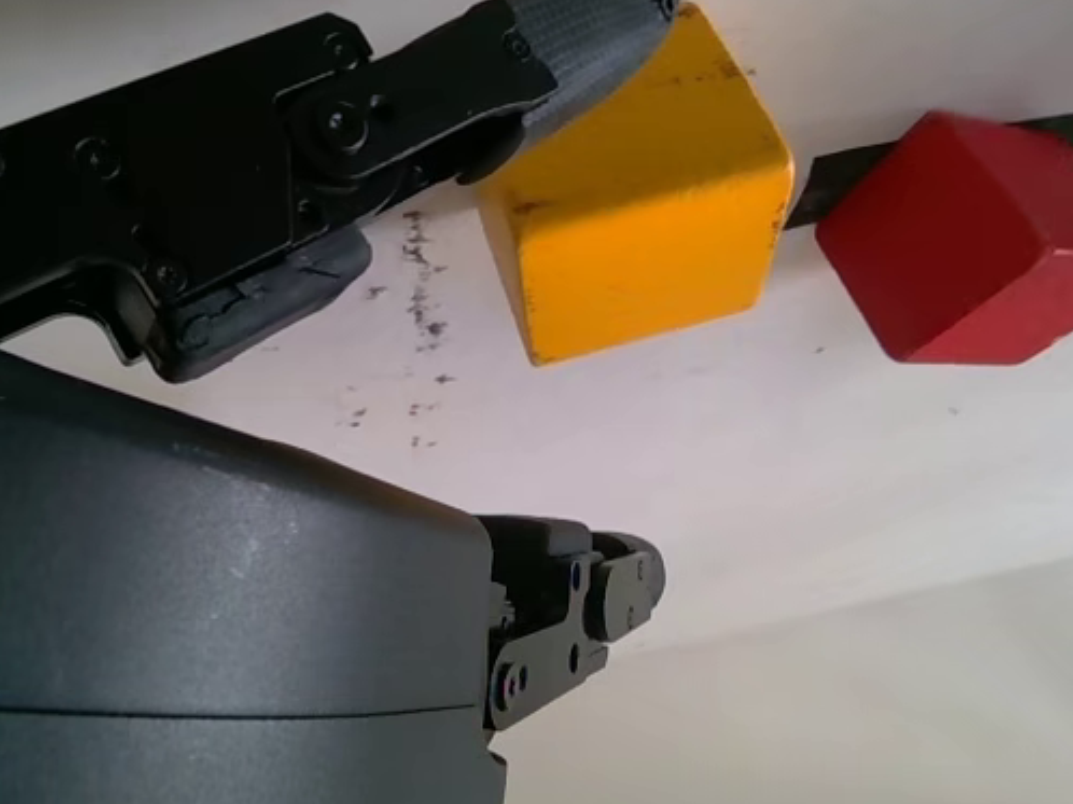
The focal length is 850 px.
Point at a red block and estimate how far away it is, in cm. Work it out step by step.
Position in the image: (959, 244)
Edges: (954, 115), (954, 363)
Size in pixels = 363 - 115 = 248 px
True size ≈ 6.1 cm
Depth = focal length × true size / size in pixels = 850 × 6.1 / 248 = 20.9 cm
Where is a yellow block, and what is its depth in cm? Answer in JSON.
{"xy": [634, 225], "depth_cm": 14.4}
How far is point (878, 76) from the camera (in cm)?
19.5
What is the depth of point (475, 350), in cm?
25.8
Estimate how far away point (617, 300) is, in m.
0.160
